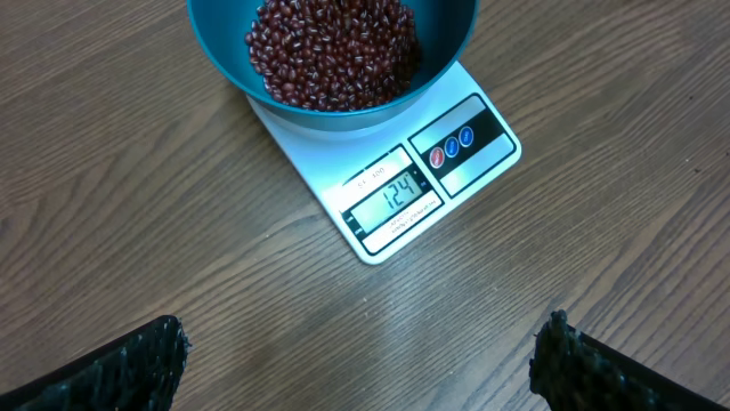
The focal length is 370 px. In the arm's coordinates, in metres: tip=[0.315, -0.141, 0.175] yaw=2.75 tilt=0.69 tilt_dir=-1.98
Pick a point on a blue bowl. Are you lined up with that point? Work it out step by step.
Blue bowl: pixel (221, 17)
Going straight down, the gripper lands at: (361, 310)
Error right in the image ~ -0.091 m
Error up in the image ~ 0.181 m
Image right, in the arm's axes = (cos(yaw), sin(yaw)) = (cos(2.75), sin(2.75)) = (-0.924, 0.382)
Image up, in the arm's axes = (-sin(yaw), cos(yaw)) = (-0.382, -0.924)
Move = error right * image right + error up * image up = -0.091 * (-0.924, 0.382) + 0.181 * (-0.382, -0.924) = (0.015, -0.202) m
New position = tip + move = (0.315, -0.141) + (0.015, -0.202) = (0.330, -0.343) m
Length of the move = sqrt(0.015**2 + (-0.202)**2) = 0.203 m
Lined up (within 0.02 m)? 0.203 >= 0.02, so no
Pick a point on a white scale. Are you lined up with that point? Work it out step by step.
White scale: pixel (391, 172)
Going straight down, the gripper lands at: (361, 310)
Error right in the image ~ 0.021 m
Error up in the image ~ 0.098 m
Image right, in the arm's axes = (cos(yaw), sin(yaw)) = (cos(2.75), sin(2.75)) = (-0.924, 0.382)
Image up, in the arm's axes = (-sin(yaw), cos(yaw)) = (-0.382, -0.924)
Move = error right * image right + error up * image up = 0.021 * (-0.924, 0.382) + 0.098 * (-0.382, -0.924) = (-0.057, -0.083) m
New position = tip + move = (0.315, -0.141) + (-0.057, -0.083) = (0.258, -0.224) m
Length of the move = sqrt((-0.057)**2 + (-0.083)**2) = 0.101 m
Lined up (within 0.02 m)? 0.101 >= 0.02, so no
